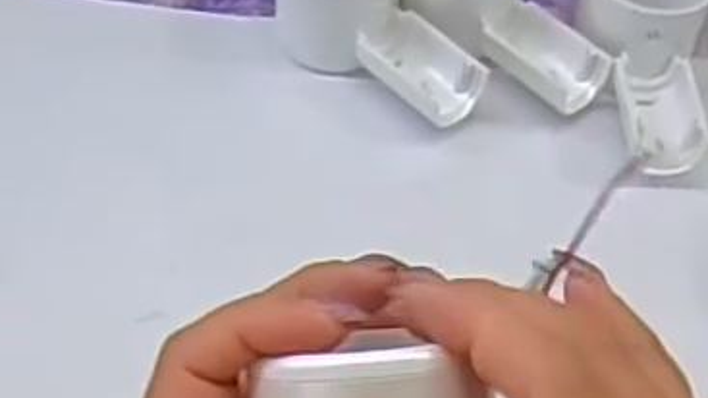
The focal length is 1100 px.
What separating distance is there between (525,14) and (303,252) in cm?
16.1

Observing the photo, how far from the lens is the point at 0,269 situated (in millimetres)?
443

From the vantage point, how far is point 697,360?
0.442m

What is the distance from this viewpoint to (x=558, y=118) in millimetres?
511

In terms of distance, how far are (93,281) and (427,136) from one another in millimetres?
164

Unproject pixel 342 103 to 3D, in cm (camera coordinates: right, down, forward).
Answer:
(-0.5, -4.4, 51.4)

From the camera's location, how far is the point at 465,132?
0.508m

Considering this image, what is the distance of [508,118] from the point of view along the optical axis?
0.511 metres

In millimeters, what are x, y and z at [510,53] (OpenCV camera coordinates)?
(73, -68, 514)

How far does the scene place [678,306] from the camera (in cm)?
45.6

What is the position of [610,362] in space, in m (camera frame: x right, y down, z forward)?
(0.057, 0.036, 0.239)

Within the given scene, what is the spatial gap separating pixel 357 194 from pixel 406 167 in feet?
0.087

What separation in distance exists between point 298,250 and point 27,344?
0.391 ft

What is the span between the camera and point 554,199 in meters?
0.490

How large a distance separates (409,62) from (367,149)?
4.5 cm

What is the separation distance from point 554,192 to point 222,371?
27.5 centimetres

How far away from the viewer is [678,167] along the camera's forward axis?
19.00 inches

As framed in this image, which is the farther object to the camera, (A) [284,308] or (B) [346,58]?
(B) [346,58]

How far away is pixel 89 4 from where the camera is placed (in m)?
0.539

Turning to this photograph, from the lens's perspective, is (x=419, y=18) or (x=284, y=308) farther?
(x=419, y=18)
